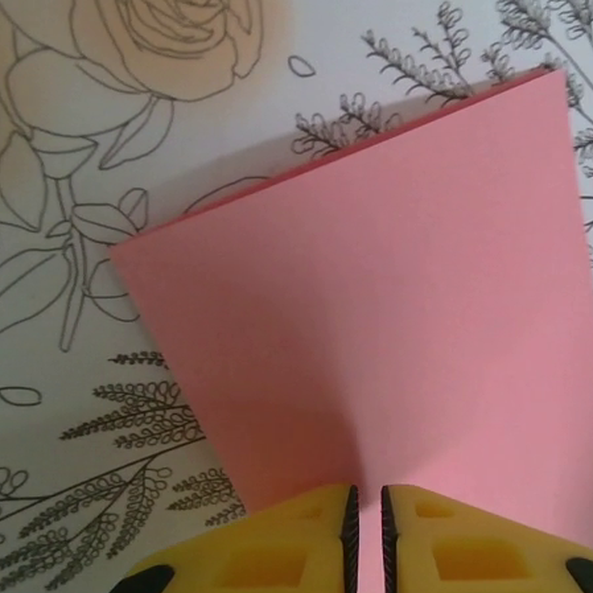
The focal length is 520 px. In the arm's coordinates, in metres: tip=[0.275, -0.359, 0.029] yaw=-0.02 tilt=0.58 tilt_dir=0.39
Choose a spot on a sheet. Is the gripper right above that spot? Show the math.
Sheet: at (383, 304)
Spot straight below the gripper: (343, 480)
Gap right in the picture ≈ 0.009 m
Gap up in the picture ≈ 0.034 m
Picture right, in the arm's axes = (cos(yaw), sin(yaw)) = (cos(-0.02), sin(-0.02)) = (1.000, -0.020)
Picture up, in the arm's axes = (-sin(yaw), cos(yaw)) = (0.020, 1.000)
Move = gap right × picture right + gap up × picture up = 0.009 × (1.000, -0.020) + 0.034 × (0.020, 1.000) = (0.010, 0.034) m
New position = tip + move = (0.275, -0.359) + (0.010, 0.034) = (0.285, -0.325) m
Length of the move = √(0.010² + 0.034²) = 0.035 m
Lined up (within 0.02 m)? 0.035 ≥ 0.02, so no
